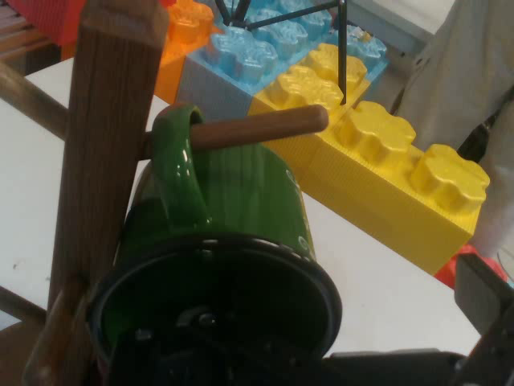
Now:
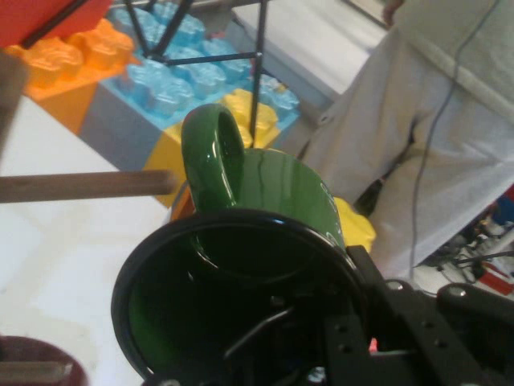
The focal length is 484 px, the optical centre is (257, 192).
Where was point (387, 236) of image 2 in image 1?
[502, 181]
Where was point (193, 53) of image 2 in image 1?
[272, 13]
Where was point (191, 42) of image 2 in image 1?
[268, 2]
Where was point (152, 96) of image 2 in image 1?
[238, 63]
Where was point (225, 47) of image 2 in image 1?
[302, 2]
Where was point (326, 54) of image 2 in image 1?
out of view
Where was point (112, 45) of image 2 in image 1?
[193, 17]
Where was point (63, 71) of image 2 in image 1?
hidden
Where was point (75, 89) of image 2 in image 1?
[165, 66]
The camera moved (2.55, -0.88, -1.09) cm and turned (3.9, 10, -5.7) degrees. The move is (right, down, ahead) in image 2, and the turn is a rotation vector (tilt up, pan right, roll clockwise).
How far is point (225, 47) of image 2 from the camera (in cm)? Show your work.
Same point in image 1: (302, 2)
Lens distortion: small
Without the rotation = (302, 2) rotated by (-3.9, -10, 5.7) degrees = (234, 41)
Parallax in x = 234 − 225 = 9 px, too small to triangulate
Estimated depth ≈ 130.7 cm
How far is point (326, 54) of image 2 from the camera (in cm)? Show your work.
Same point in image 1: out of view, so can't triangulate
Estimated depth ≈ 147.7 cm
